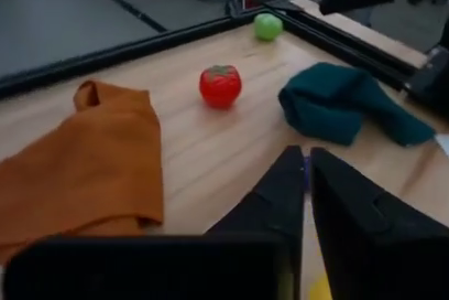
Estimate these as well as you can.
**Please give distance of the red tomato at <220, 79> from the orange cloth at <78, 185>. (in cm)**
19.9 centimetres

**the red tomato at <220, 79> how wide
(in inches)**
2.1 inches

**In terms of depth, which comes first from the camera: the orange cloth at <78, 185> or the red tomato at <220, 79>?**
the orange cloth

